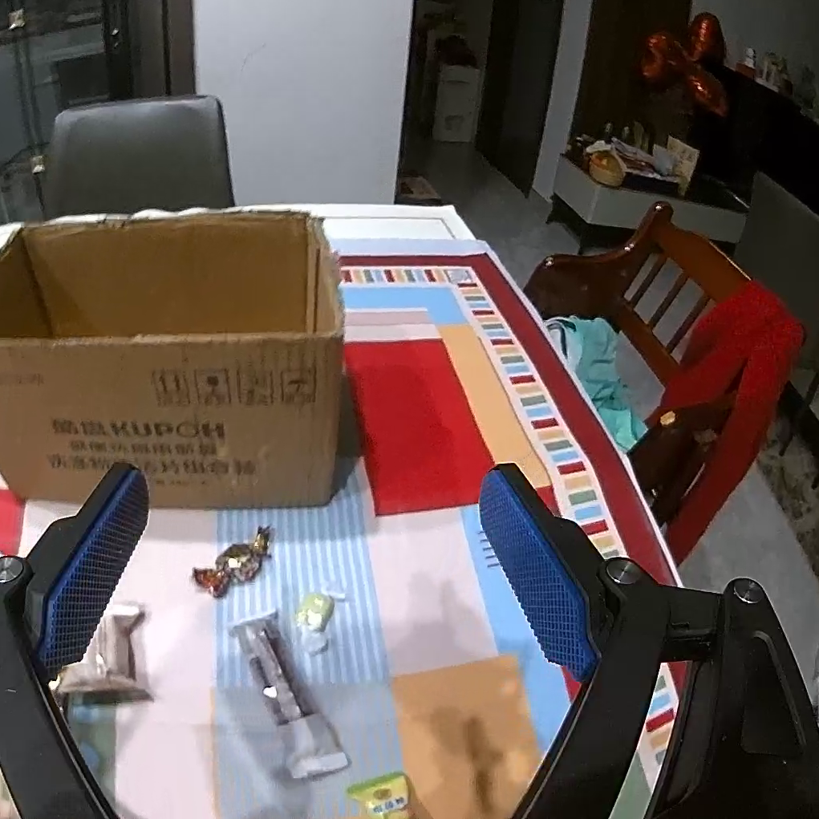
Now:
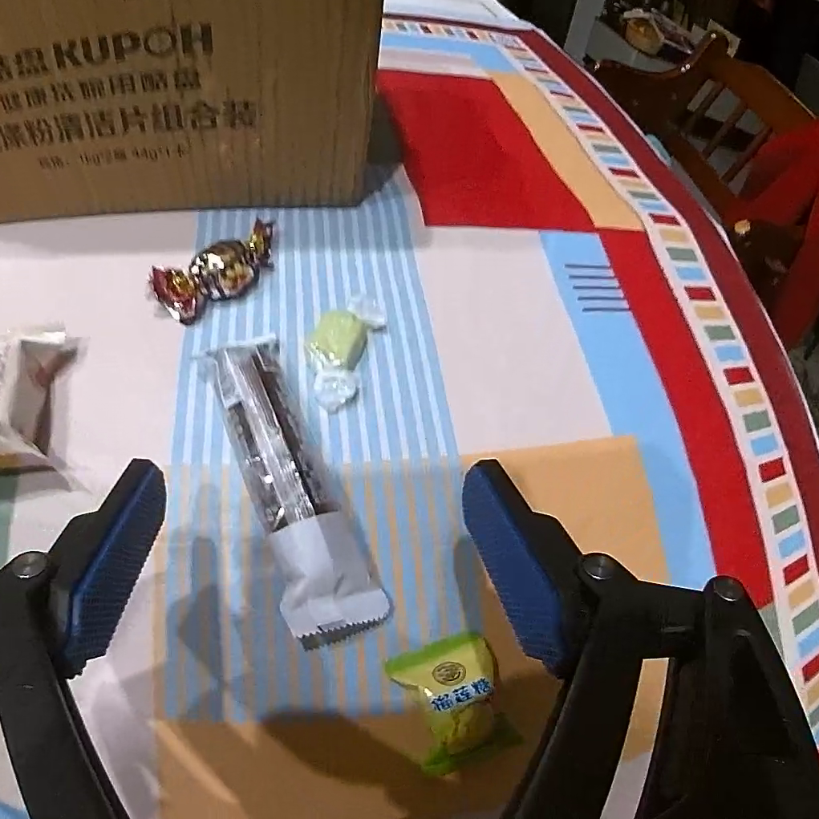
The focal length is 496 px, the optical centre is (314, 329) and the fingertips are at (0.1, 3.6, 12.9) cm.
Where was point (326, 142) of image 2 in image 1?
[304, 475]
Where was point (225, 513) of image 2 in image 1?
[252, 715]
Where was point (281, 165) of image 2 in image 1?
[273, 489]
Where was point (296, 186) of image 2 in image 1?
[284, 497]
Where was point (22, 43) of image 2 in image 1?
[86, 417]
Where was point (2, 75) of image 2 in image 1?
[70, 430]
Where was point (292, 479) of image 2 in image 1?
[290, 699]
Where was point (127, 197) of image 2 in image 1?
[164, 501]
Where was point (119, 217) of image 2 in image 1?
[158, 510]
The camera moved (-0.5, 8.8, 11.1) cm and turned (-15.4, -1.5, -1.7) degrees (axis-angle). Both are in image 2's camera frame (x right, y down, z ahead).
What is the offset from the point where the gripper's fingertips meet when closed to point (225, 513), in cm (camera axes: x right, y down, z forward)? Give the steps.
Same point in image 1: (252, 715)
Lens distortion: too large to triangulate
Depth by eye ≈ 15.1 cm
Right of the camera ≈ -2.9 cm
Down from the camera ≈ 6.0 cm
From the fingertips = (right, down, depth) - fingertips = (-2.9, 6.0, 15.1) - (0.1, 3.6, 12.9) = (-3.0, 2.4, 2.2) cm
Between the fingers? no
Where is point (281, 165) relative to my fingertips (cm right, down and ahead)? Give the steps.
Same point in image 1: (273, 489)
Lens distortion: too large to triangulate
Depth by eye ≈ 20.8 cm
Right of the camera ≈ -1.4 cm
Down from the camera ≈ -7.2 cm
From the fingertips = (right, down, depth) - fingertips = (-1.4, -7.2, 20.8) - (0.1, 3.6, 12.9) = (-1.5, -10.8, 7.9) cm
Between the fingers? no
